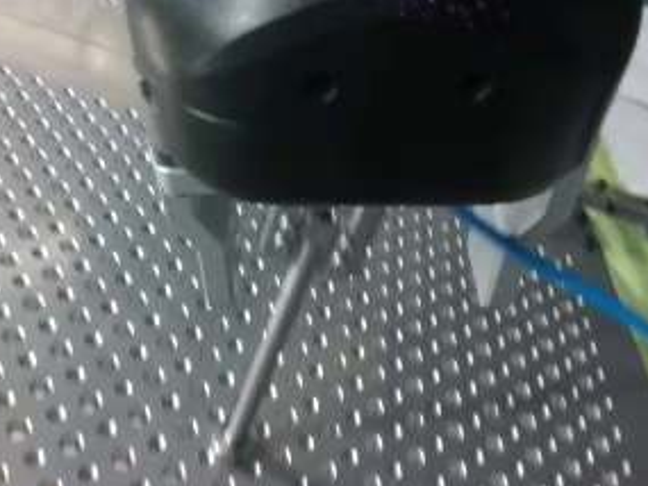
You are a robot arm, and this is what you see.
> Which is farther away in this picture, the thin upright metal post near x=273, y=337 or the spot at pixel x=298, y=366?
the spot at pixel x=298, y=366
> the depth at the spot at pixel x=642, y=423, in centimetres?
37.1 centimetres
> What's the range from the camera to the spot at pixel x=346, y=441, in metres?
0.302 metres
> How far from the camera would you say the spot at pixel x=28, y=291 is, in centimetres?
30.6 centimetres
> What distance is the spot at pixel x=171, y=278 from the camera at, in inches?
13.3 inches
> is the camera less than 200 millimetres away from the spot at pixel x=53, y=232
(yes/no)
no
